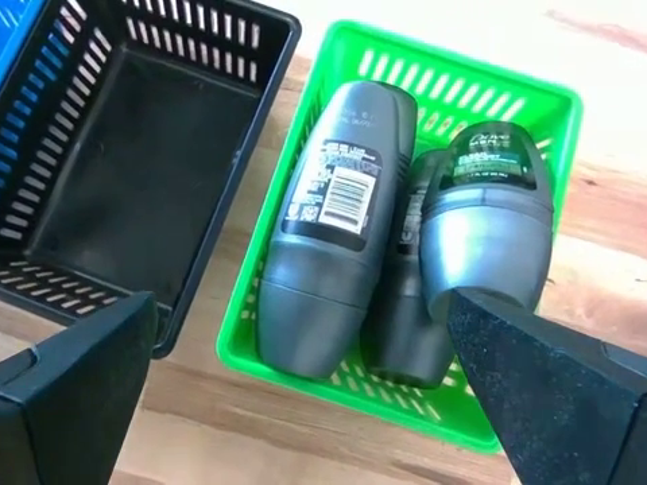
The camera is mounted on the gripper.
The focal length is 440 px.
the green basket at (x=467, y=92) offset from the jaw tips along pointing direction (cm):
11.7
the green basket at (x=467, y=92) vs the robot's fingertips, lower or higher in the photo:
higher
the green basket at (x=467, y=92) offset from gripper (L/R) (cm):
right: 7.9
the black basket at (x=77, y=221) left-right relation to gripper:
left
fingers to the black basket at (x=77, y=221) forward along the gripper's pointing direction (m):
0.123
